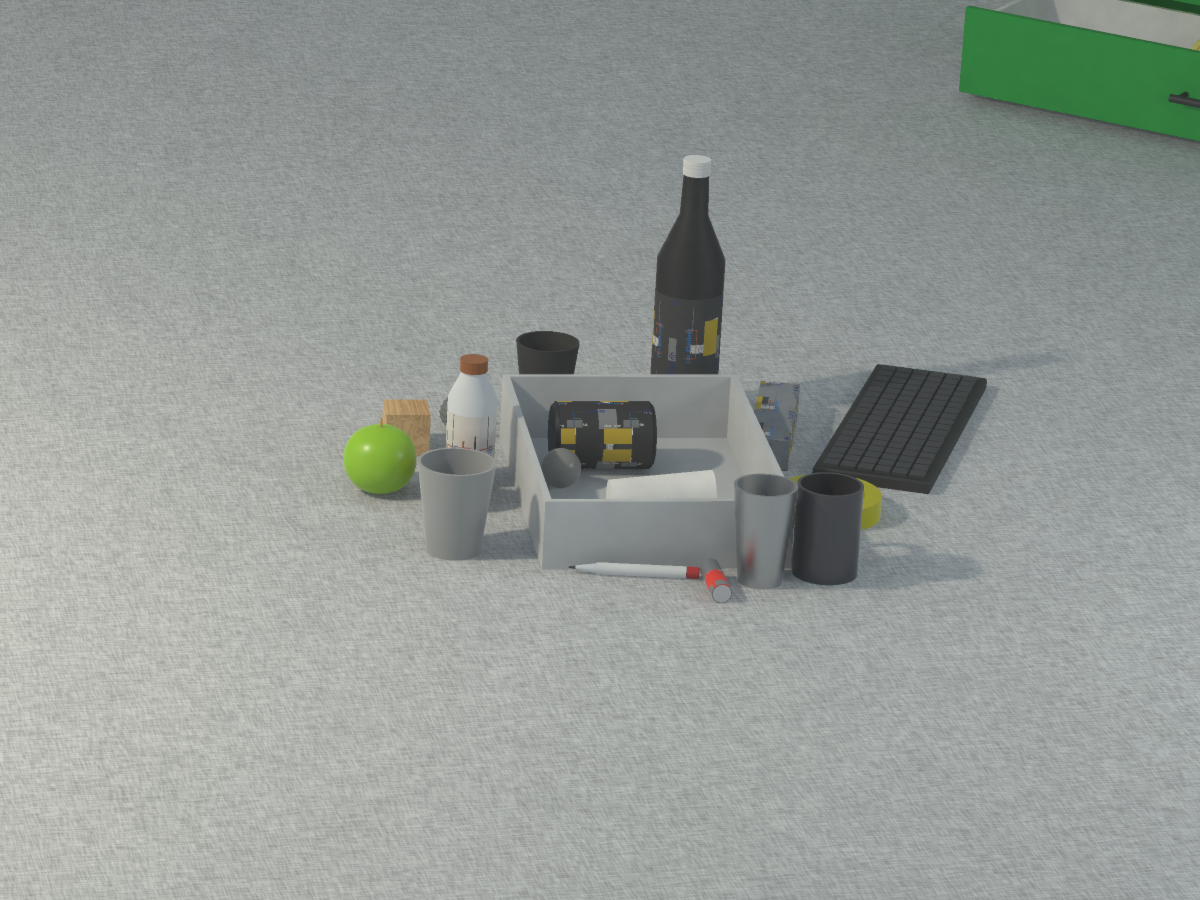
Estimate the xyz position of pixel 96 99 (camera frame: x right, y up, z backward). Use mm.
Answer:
(-676, 470, -6300)

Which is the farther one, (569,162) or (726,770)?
(569,162)

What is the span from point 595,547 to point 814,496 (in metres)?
0.232

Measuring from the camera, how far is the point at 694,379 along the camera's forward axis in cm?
517.0

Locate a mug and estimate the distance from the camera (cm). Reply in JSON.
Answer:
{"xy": [827, 528], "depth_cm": 479.8}

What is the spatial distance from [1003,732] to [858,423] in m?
0.796

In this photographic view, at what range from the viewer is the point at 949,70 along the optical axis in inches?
261.54

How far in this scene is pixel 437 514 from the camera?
15.785ft

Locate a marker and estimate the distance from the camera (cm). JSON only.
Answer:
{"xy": [640, 570], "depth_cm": 480.9}

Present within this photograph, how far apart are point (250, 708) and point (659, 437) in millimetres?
872

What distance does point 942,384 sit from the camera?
535.9cm

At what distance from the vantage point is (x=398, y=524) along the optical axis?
491.7cm

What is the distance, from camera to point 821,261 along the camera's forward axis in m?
5.809

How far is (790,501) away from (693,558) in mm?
134

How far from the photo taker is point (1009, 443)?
5.238 m

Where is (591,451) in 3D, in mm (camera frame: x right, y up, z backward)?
(-9, -2, -5049)

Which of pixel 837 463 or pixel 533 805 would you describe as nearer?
pixel 533 805

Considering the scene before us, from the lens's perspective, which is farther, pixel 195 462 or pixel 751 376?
pixel 751 376

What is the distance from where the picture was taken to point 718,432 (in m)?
5.197
